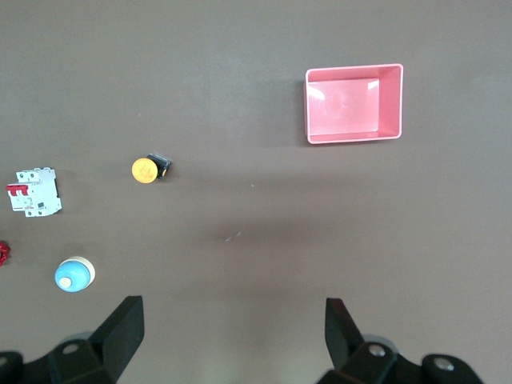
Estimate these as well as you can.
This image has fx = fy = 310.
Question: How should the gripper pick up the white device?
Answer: Close the fingers on opposite sides of its white body, avoiding the red lever.

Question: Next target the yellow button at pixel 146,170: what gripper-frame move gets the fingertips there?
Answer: left by 15.6 centimeters; up by 5.9 centimeters; forward by 31.6 centimeters

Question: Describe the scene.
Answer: A plain grey surface holds a few scattered items, seen from above with two black gripper fingers at the bottom edge. An empty pink rectangular tray sits at the upper right, while a yellow-capped dark part, a white device with a red lever, and a round blue and white item lie to the left. A small red object is cut off by the left edge.

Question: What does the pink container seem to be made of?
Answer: It seems to be made of shiny plastic.

